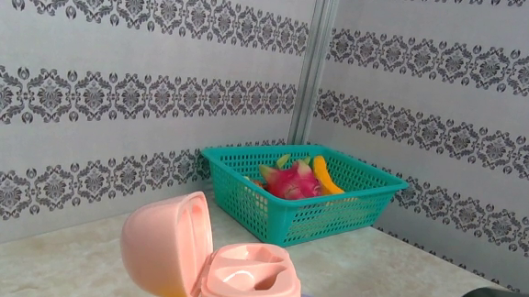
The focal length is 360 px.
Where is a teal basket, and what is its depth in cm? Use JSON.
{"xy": [280, 222], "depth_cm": 55.9}
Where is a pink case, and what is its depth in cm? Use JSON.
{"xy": [248, 283], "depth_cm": 7.8}
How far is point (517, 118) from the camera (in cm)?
62.1
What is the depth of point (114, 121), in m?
0.558
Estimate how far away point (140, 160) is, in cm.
62.1
